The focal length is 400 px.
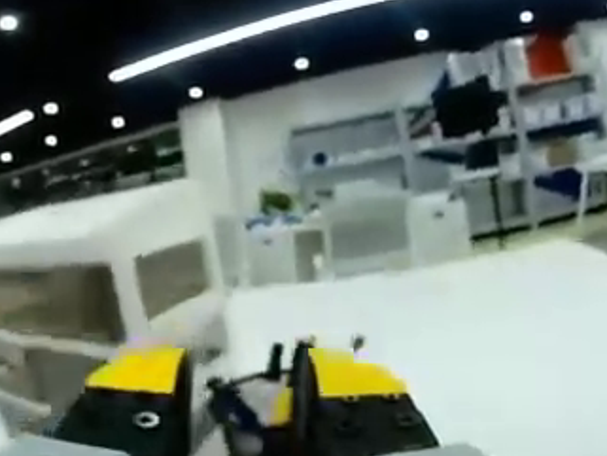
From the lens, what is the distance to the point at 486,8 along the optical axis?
3801mm

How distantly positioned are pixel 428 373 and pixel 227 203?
5.142 m

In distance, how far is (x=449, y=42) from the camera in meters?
4.676

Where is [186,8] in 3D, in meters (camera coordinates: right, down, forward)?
(-0.973, -1.855, 2.926)

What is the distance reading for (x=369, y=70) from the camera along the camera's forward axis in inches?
200.16

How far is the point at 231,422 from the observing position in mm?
231

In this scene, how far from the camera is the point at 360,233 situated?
6.431ft

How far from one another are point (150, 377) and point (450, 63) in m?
5.087

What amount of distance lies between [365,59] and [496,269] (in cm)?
481.3

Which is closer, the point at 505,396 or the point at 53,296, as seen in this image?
the point at 53,296

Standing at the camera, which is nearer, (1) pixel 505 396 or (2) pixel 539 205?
(1) pixel 505 396

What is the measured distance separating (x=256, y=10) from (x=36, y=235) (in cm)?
360.6

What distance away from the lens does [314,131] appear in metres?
5.327

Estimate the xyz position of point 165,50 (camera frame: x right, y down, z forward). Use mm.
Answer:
(-1344, -1734, 3485)

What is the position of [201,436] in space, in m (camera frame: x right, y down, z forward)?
(-0.087, 0.198, 0.331)

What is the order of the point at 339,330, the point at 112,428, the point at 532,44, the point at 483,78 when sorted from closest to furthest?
the point at 112,428
the point at 339,330
the point at 483,78
the point at 532,44

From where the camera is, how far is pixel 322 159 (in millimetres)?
5339

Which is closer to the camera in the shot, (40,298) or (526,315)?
(40,298)

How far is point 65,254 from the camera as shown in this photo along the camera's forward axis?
24.3 cm

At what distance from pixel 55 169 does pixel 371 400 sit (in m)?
6.252

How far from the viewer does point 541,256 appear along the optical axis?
0.773 meters

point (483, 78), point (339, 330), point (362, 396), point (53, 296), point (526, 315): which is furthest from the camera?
point (483, 78)

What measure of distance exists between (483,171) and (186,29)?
2.896m
